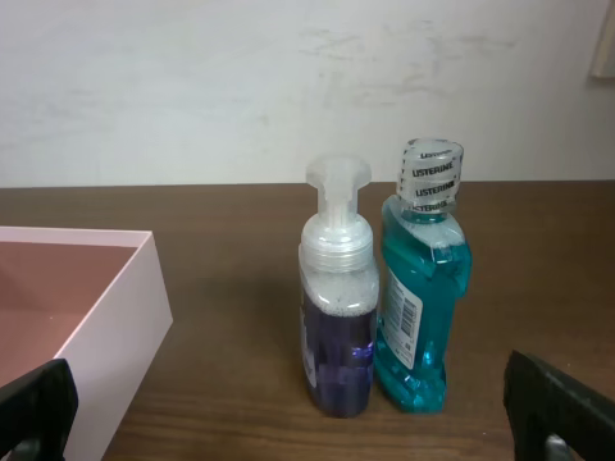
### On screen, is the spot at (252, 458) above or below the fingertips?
In the photo, the spot at (252, 458) is below the fingertips.

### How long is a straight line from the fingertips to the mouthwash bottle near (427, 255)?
Close to 14.7 cm.

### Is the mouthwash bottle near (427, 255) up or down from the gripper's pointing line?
The gripper should go down.

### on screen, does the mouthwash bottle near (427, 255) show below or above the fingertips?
The mouthwash bottle near (427, 255) appears above the fingertips in the picture.

